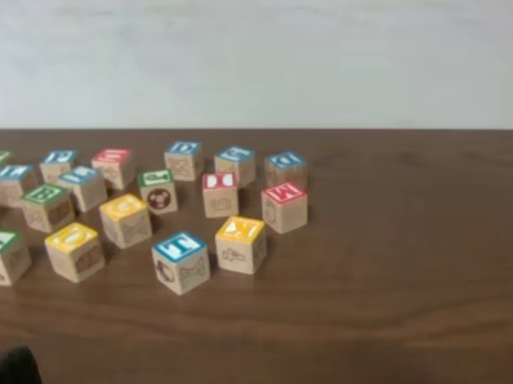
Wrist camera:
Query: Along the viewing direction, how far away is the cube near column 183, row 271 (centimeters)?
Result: 35.3 centimetres.
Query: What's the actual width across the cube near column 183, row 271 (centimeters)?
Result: 4.4 centimetres.
